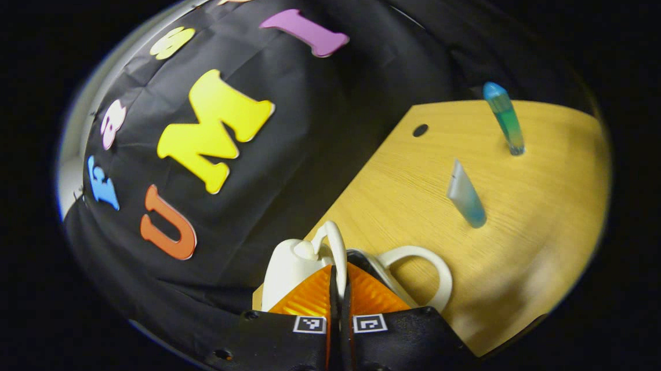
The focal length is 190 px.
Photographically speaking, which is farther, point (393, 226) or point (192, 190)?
point (192, 190)

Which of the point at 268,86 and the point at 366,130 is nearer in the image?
the point at 268,86

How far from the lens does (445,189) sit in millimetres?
293

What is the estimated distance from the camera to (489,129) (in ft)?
0.845

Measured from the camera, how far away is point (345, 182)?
575 mm

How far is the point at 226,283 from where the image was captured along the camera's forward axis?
0.568m

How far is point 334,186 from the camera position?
56.9cm

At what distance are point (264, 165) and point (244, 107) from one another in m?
0.203

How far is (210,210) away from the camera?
498mm

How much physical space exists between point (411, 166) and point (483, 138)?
0.192 metres

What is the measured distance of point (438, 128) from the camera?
40.0 cm

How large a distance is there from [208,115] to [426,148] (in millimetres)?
612

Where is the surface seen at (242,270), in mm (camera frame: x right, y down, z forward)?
(-339, 361, 573)

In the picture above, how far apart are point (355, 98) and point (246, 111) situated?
32.5 centimetres

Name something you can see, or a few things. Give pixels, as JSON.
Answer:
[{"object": "blue cap", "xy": [494, 91]}, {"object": "wooden tabletop", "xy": [527, 219]}, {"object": "white suitcase", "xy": [290, 265]}]

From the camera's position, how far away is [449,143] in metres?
0.344

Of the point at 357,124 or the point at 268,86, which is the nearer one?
the point at 268,86

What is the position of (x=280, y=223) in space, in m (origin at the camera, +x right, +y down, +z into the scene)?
(-0.160, 0.137, 0.558)
